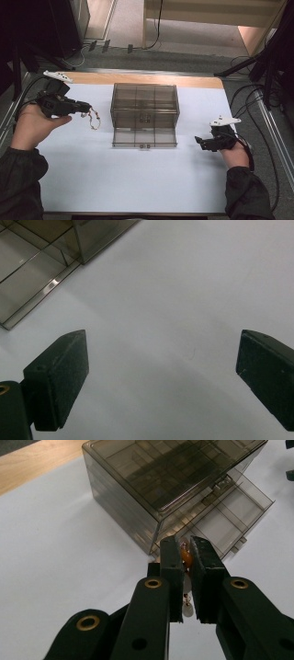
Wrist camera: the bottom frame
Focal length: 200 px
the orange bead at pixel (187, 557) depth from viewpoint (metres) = 0.10
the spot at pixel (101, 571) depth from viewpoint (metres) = 0.28
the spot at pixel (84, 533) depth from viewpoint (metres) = 0.30
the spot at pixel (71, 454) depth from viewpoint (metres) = 0.36
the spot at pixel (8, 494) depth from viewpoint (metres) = 0.31
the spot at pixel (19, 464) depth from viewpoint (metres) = 0.34
